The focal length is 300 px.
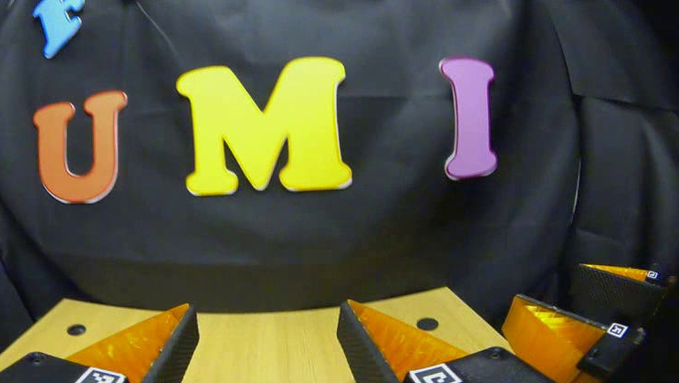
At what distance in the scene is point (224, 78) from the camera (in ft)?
1.172

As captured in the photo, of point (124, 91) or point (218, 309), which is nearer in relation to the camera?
point (124, 91)

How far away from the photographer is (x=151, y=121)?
34.8 centimetres

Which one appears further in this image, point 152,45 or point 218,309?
point 218,309

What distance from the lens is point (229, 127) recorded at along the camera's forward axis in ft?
1.222

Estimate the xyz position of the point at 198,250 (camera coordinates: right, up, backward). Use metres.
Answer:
(-0.212, -0.104, -0.401)

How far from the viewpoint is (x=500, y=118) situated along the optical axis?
44.3 centimetres

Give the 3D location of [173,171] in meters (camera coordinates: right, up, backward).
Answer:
(-0.236, 0.034, -0.371)

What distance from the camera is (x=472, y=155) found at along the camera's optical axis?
0.438 m

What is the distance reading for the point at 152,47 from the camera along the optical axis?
1.045ft

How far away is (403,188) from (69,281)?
0.647 meters

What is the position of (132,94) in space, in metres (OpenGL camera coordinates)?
(-0.299, 0.170, -0.333)

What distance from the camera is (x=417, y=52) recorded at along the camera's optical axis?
1.274 ft

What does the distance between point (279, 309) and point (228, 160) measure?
0.302m

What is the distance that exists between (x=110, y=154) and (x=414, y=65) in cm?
48.7

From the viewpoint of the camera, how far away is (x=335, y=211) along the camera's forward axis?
1.405 feet

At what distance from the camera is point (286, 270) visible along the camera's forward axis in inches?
17.18

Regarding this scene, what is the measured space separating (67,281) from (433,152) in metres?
0.718

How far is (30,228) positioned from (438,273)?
2.604 ft

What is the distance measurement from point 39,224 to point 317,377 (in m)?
0.576
